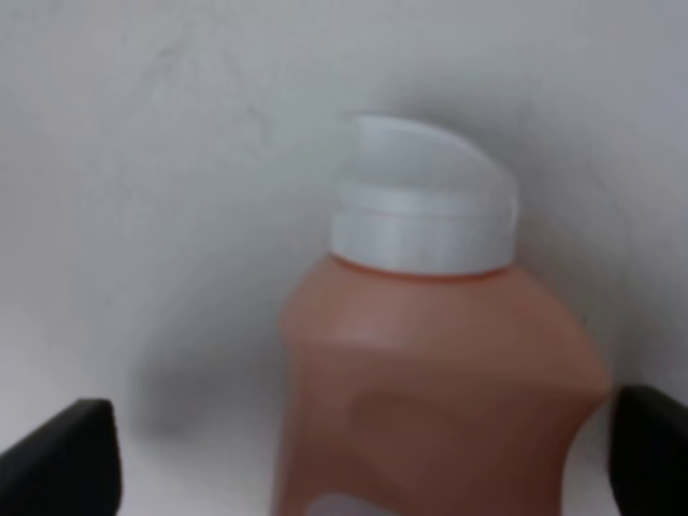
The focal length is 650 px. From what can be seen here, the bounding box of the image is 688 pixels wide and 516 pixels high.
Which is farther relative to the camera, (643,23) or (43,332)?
(43,332)

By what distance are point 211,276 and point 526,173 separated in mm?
62

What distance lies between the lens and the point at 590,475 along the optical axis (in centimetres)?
12.5

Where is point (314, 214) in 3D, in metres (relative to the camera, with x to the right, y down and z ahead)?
(-0.005, -0.009, 0.120)

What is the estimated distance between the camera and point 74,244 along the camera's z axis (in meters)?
0.126

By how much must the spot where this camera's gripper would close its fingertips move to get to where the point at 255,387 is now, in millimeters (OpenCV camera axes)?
(-22, -6, 10)

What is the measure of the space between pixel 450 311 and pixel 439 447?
0.021 meters

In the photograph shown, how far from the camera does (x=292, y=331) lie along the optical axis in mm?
106

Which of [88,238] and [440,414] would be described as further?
[88,238]

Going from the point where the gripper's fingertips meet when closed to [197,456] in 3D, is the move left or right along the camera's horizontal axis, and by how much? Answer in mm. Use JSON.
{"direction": "left", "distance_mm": 35}

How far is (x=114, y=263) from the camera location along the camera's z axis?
126 millimetres

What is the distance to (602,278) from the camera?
0.120m

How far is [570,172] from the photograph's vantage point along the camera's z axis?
11.6cm

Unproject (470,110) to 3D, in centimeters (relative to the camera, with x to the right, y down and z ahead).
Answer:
(2.3, -2.7, 11.5)

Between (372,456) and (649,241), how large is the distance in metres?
0.064

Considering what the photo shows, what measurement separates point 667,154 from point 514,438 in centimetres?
5.7

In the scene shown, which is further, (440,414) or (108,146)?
(108,146)

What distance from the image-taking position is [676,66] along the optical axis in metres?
0.110

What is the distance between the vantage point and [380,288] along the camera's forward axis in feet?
0.320

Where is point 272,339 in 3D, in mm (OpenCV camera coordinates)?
(-14, 15, 127)

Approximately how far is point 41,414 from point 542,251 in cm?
10.5

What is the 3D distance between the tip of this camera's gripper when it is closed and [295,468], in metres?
0.018

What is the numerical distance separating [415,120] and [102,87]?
0.057 m

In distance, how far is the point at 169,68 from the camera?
0.116m
